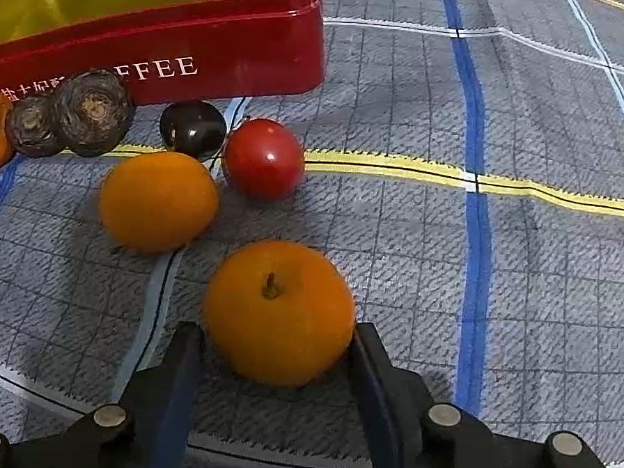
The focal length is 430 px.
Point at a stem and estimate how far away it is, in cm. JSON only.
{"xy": [271, 289], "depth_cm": 10.6}
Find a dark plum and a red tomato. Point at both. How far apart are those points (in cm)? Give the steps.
Dark plum: pixel (192, 128), depth ~ 15.7 cm
Red tomato: pixel (264, 168), depth ~ 14.3 cm
Gap in the image plane ~ 3.3 cm
Depth gap = 15.7 - 14.3 = 1.4 cm
Total distance = sqrt(gap in the image plane**2 + depth gap**2) = sqrt(3.3**2 + 1.4**2) = 3.6 cm
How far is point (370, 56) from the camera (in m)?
0.20
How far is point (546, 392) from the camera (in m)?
0.11
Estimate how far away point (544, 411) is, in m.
0.11
